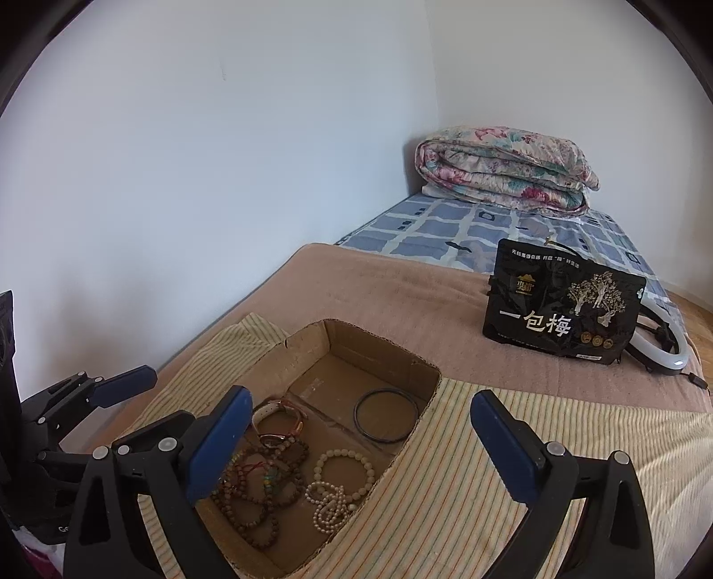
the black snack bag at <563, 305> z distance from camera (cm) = 29
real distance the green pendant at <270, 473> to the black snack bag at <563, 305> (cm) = 40
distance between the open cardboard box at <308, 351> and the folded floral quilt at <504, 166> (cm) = 97
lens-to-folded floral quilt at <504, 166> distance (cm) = 82
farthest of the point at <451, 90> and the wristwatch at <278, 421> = point at <451, 90>
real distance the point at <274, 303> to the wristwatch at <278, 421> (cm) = 25
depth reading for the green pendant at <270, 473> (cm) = 23
